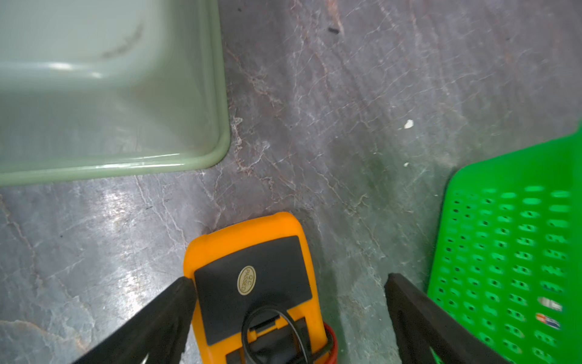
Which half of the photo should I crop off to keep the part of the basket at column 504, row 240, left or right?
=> Left
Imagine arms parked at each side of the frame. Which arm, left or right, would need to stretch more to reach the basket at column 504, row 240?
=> Left
